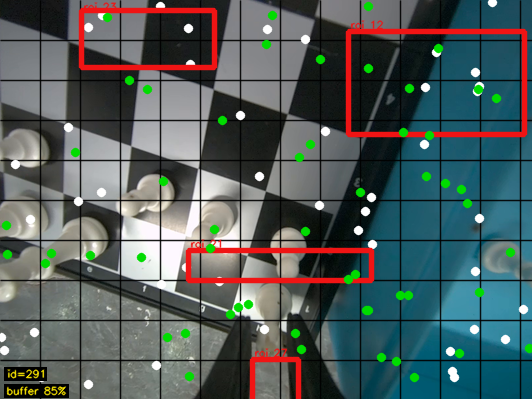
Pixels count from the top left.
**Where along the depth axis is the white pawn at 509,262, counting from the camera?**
About 101 millimeters from the camera.

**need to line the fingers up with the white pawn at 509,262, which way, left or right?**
Looks like right.

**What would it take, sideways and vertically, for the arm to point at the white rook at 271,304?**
Shift it 3 millimeters to the right and 2 millimeters up.

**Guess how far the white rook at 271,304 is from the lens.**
Roughly 101 millimeters from the viewpoint.

